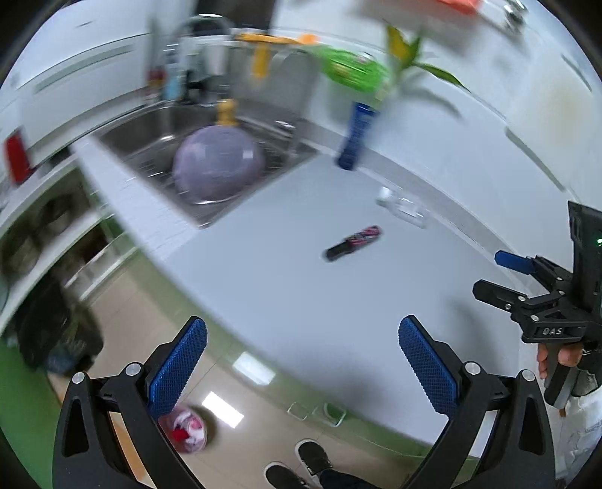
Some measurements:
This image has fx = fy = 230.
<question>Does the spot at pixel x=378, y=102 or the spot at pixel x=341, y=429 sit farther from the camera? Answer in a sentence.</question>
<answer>It's the spot at pixel x=341, y=429.</answer>
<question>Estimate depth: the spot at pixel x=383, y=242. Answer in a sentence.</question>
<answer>That's 0.423 meters.</answer>
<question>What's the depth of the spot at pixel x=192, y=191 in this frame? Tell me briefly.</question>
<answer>Roughly 0.437 meters.</answer>
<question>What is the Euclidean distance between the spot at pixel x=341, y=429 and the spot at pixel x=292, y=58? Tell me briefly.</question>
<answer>Close to 1.432 meters.</answer>
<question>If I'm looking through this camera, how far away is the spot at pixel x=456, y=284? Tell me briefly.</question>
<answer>Roughly 0.404 meters from the viewpoint.</answer>
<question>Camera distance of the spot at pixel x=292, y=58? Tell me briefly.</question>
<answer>0.477 meters or so.</answer>
